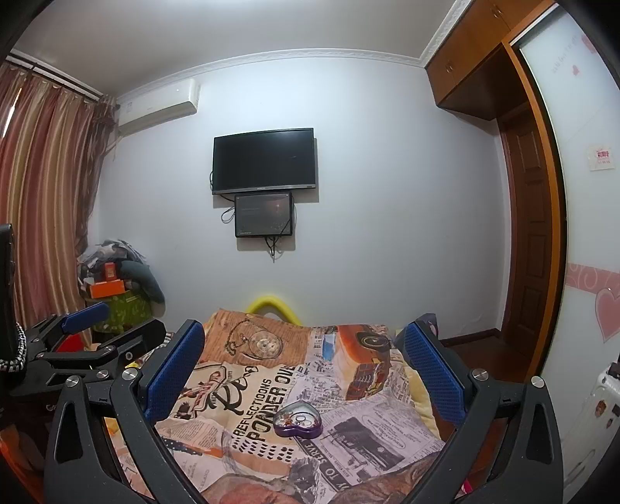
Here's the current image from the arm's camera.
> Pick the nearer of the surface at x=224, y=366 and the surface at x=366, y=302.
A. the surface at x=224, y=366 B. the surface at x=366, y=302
A.
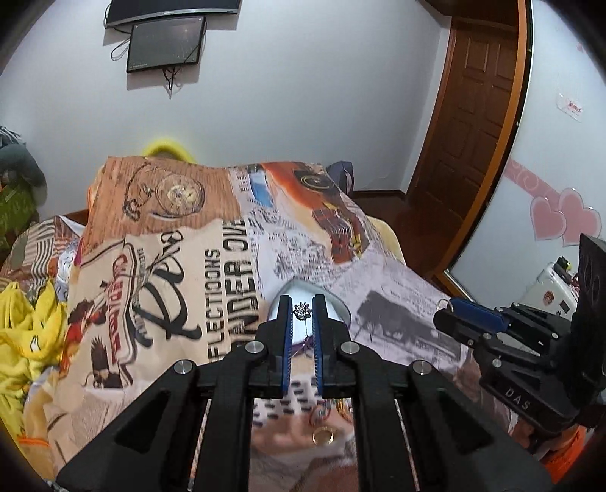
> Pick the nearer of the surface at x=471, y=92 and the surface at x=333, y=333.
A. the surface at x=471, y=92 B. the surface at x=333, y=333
B.
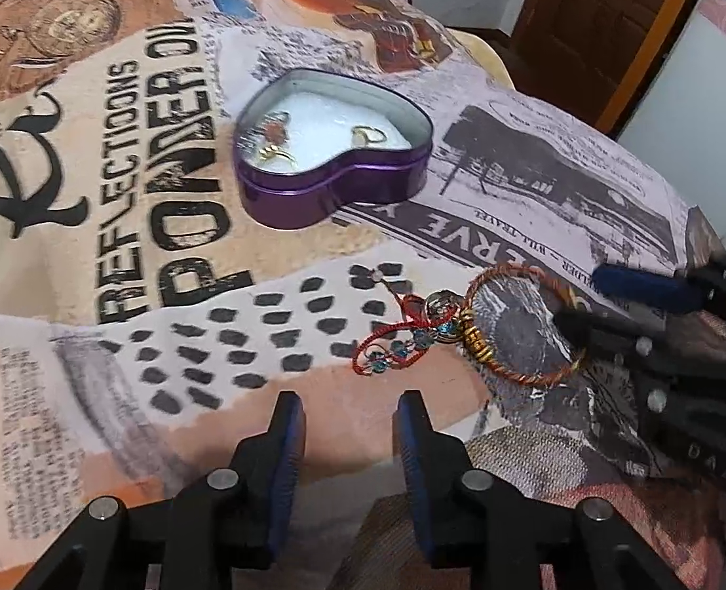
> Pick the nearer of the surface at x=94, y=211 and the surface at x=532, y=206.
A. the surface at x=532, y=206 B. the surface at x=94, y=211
B.
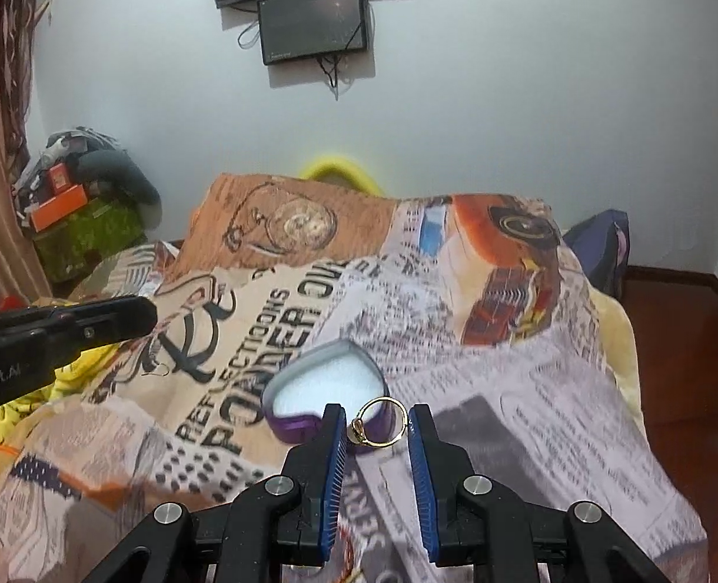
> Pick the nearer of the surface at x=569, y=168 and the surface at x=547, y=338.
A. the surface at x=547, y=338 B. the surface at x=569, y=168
A.
